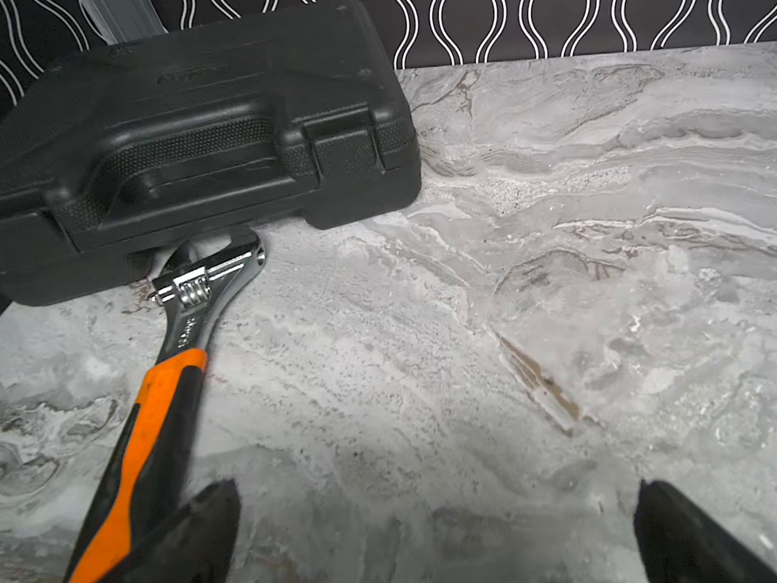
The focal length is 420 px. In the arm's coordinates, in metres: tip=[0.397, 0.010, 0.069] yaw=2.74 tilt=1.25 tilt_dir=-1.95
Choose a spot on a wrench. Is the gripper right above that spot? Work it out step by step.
Wrench: pixel (181, 334)
Going straight down, the gripper lands at: (456, 569)
Gap right in the picture ≈ -0.127 m
Gap up in the picture ≈ 0.089 m
Picture right, in the arm's axes = (cos(yaw), sin(yaw)) = (cos(2.74), sin(2.74)) = (-0.920, 0.391)
Picture up, in the arm's axes = (-sin(yaw), cos(yaw)) = (-0.391, -0.920)
Move = gap right × picture right + gap up × picture up = -0.127 × (-0.920, 0.391) + 0.089 × (-0.391, -0.920) = (0.082, -0.132) m
New position = tip + move = (0.397, 0.010) + (0.082, -0.132) = (0.479, -0.122) m
Length of the move = √(0.082² + (-0.132)²) = 0.155 m
Lined up (within 0.02 m)? 0.155 ≥ 0.02, so no
